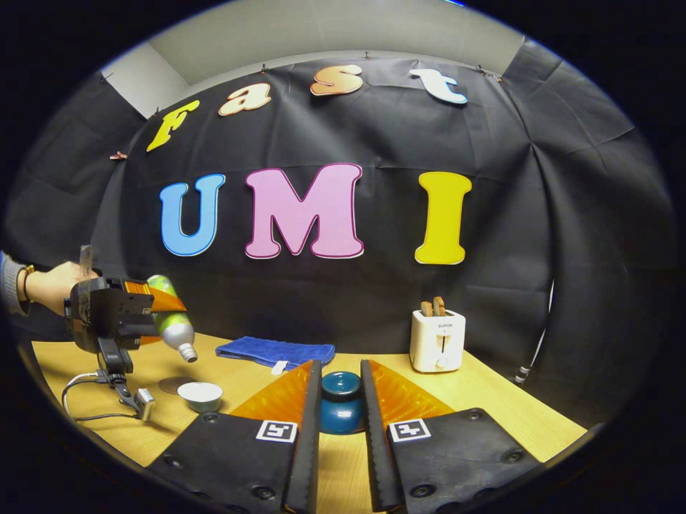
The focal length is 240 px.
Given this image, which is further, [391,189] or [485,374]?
[391,189]

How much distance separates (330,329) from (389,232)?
0.392 m

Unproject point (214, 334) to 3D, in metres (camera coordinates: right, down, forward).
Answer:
(-0.511, 0.346, 0.759)

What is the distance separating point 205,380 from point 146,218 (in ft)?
2.770

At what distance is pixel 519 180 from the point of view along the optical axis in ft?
1.651

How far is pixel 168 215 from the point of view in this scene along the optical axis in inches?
28.66

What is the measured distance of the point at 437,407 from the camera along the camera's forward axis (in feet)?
0.243

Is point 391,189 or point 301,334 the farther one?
point 301,334

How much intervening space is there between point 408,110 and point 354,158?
11.29 inches

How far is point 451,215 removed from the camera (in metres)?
0.591

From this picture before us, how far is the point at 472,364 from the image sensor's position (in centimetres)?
48.6

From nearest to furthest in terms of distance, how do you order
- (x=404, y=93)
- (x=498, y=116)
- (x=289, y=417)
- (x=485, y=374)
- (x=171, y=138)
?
1. (x=289, y=417)
2. (x=485, y=374)
3. (x=498, y=116)
4. (x=404, y=93)
5. (x=171, y=138)

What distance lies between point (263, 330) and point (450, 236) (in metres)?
0.703

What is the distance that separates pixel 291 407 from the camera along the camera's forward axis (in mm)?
80

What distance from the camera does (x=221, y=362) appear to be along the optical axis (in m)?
0.544

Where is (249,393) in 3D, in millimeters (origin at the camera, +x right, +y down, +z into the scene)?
(-206, 339, 388)

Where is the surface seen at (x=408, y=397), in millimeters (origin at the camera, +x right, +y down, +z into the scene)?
(31, 76, 87)

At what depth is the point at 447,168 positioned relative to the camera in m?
0.581

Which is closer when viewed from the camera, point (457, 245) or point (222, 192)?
point (457, 245)

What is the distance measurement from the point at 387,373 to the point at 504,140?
0.806 metres

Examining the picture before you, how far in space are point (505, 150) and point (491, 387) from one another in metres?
0.744

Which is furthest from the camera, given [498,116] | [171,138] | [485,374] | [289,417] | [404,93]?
[171,138]

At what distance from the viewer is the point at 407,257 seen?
25.14 inches
